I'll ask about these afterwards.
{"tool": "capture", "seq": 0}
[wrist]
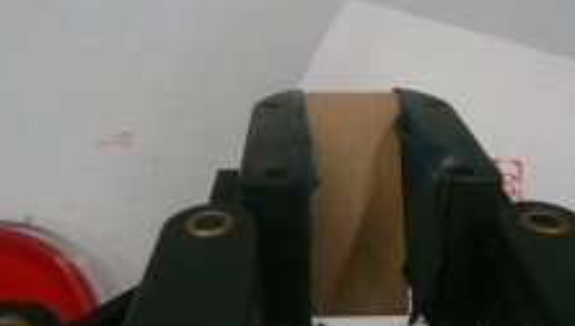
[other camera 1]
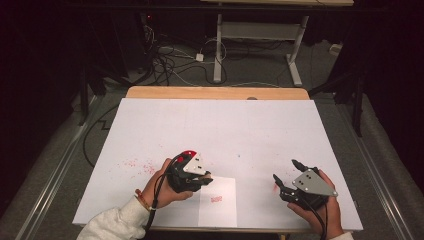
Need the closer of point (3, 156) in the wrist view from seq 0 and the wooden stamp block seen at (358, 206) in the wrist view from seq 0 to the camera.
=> It's the wooden stamp block seen at (358, 206) in the wrist view from seq 0.
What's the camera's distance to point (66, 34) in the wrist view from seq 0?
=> About 20.3 centimeters from the camera.
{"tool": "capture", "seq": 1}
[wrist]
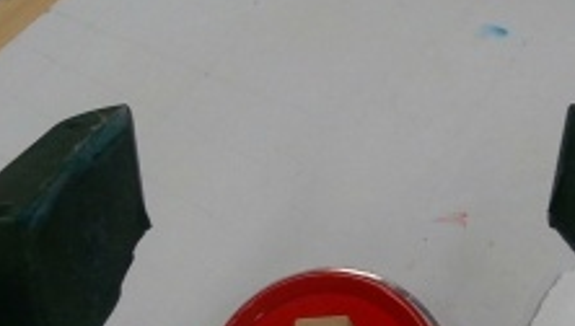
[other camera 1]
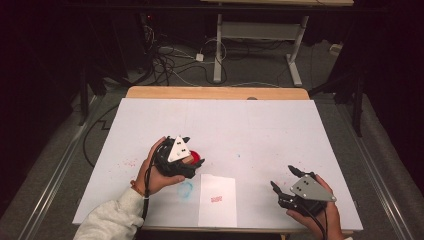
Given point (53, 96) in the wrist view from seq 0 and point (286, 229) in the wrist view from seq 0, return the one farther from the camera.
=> The more distant is point (53, 96) in the wrist view from seq 0.
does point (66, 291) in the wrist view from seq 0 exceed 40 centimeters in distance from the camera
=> No.
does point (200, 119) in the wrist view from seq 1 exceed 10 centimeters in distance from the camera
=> Yes.
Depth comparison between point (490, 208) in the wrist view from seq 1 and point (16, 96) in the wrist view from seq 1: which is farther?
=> I'd go with point (16, 96) in the wrist view from seq 1.
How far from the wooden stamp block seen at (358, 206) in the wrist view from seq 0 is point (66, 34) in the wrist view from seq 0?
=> Somewhere around 14.9 centimeters.
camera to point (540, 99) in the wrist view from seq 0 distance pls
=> 17.3 centimeters, roughly.
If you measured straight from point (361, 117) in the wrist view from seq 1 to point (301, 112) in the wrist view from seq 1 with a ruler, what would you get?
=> Close to 2.8 centimeters.
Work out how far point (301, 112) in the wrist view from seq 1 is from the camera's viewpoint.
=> It's 24.9 centimeters away.
